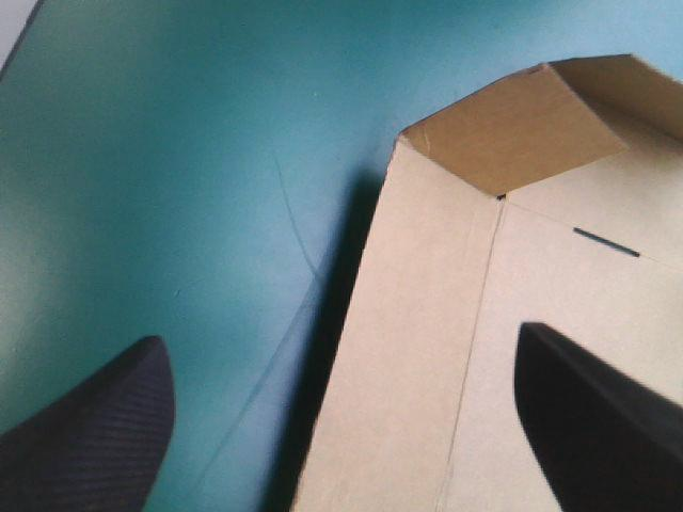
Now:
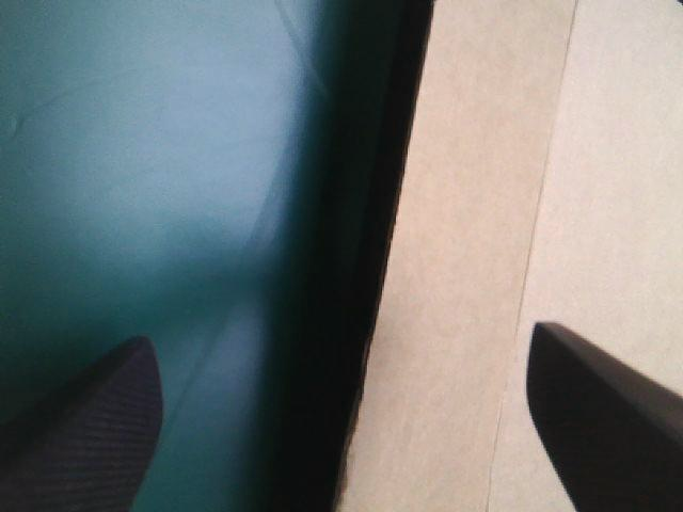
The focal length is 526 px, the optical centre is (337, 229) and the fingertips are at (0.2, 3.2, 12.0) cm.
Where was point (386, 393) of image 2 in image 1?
[328, 460]
